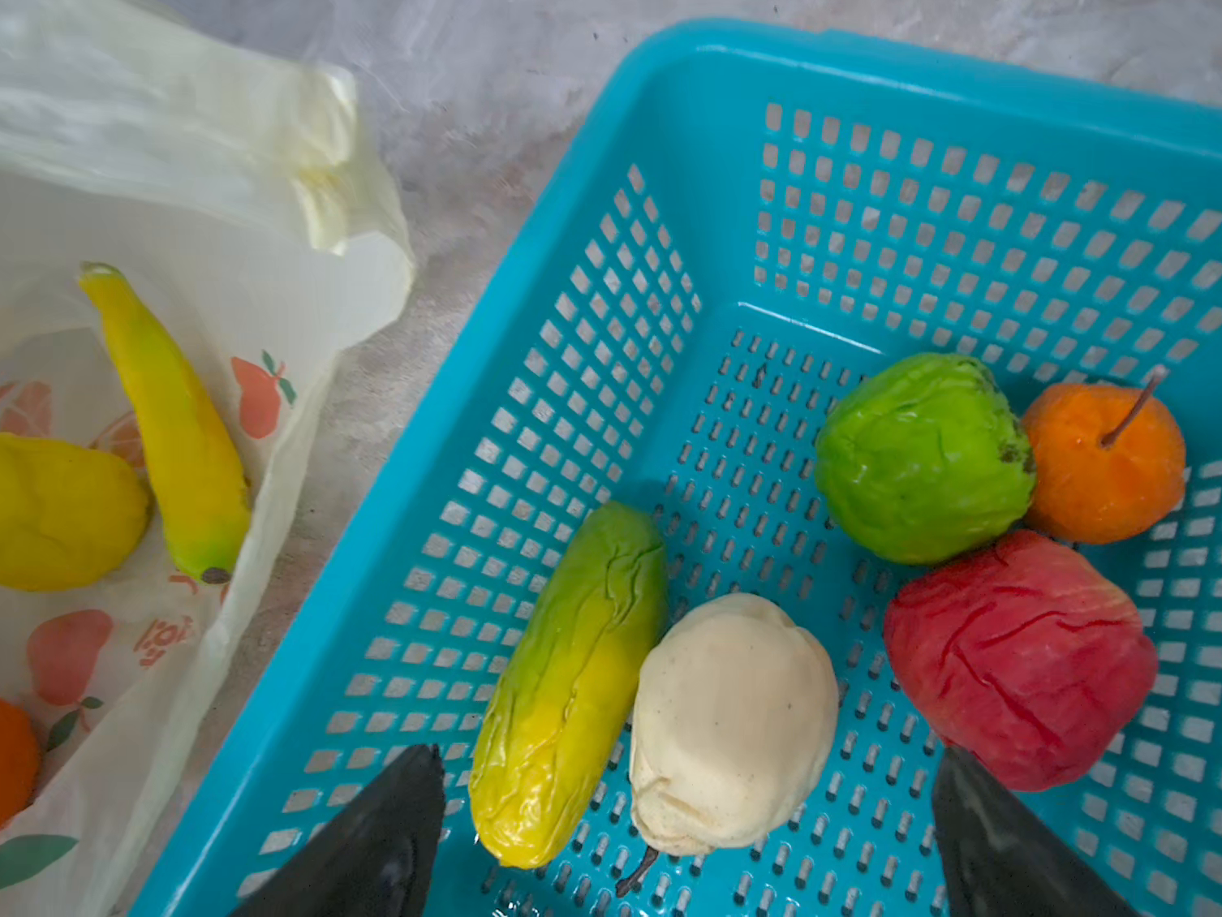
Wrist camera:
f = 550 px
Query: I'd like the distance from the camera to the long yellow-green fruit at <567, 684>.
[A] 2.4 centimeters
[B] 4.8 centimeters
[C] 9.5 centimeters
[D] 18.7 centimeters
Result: D
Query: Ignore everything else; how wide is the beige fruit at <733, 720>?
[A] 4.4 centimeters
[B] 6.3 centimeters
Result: B
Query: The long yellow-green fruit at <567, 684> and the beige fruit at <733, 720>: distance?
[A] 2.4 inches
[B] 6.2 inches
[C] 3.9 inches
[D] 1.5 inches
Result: A
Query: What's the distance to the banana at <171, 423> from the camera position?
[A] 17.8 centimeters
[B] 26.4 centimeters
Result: B
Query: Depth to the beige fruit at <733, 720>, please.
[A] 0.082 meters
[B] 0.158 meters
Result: B
